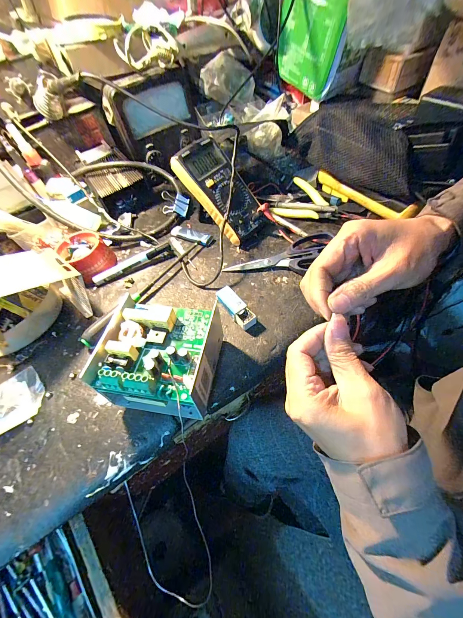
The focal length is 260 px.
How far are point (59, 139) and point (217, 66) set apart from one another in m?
0.373

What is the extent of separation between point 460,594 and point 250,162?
0.557 metres

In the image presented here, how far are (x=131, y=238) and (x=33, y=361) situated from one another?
0.253 metres

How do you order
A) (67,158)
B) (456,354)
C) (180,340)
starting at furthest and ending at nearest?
1. (67,158)
2. (456,354)
3. (180,340)

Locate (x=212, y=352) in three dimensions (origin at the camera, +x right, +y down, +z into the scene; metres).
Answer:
(-0.022, 0.055, 0.314)

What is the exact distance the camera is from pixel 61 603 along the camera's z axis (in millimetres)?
282

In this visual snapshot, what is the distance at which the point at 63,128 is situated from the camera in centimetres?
56.9

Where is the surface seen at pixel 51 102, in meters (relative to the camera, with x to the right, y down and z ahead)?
(-0.337, -0.387, 0.496)

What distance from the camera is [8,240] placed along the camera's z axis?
1.526 feet

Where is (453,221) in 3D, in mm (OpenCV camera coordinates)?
(186, -73, 217)

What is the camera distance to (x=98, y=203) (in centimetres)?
51.1

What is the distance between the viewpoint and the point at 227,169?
1.423 feet

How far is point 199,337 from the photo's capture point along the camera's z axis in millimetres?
279

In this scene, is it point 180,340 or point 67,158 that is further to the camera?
point 67,158

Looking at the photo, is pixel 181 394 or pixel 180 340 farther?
pixel 180 340

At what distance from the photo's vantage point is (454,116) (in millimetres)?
357

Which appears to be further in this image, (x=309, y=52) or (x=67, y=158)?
(x=67, y=158)

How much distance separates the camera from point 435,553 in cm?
15.0

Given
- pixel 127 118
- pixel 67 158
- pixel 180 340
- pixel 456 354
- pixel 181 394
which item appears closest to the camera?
pixel 181 394

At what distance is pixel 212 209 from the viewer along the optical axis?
0.425 m

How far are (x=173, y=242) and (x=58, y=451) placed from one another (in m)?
0.347

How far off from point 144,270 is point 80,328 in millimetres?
135

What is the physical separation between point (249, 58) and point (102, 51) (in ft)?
0.902
